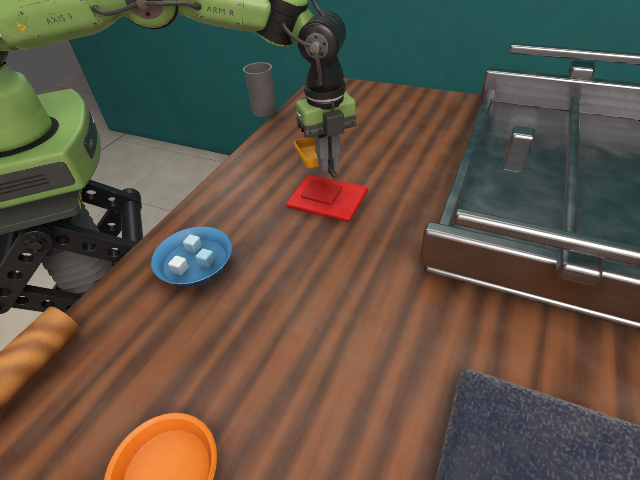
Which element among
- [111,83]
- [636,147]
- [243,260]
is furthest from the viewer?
[111,83]

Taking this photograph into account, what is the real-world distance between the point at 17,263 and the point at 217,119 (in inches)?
64.37

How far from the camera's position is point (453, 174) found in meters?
0.899

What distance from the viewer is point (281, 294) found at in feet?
2.257

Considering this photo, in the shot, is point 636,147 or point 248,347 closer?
point 248,347

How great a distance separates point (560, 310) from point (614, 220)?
0.242m

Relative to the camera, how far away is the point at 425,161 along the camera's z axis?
94.1cm

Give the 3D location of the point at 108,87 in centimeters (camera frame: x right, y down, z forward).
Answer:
(-123.3, -88.9, 244.2)

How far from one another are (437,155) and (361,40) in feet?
3.044

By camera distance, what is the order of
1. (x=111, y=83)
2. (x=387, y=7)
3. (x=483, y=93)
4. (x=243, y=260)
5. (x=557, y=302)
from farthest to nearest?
(x=111, y=83)
(x=387, y=7)
(x=483, y=93)
(x=243, y=260)
(x=557, y=302)

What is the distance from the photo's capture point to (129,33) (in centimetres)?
211.6

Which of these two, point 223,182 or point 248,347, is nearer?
point 248,347

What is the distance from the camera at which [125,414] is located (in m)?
0.556

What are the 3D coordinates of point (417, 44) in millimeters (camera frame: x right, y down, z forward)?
(368, -738, 1581)

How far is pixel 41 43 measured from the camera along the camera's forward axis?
0.627 metres

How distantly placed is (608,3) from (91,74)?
2.499 m

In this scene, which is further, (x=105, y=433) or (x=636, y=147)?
(x=636, y=147)

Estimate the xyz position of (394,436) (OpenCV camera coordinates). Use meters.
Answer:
(0.092, 0.242, 0.516)

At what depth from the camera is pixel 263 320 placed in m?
0.652

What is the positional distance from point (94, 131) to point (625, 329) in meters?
0.984

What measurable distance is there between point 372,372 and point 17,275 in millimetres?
697

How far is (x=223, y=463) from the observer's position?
504 mm

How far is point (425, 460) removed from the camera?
19.44 inches
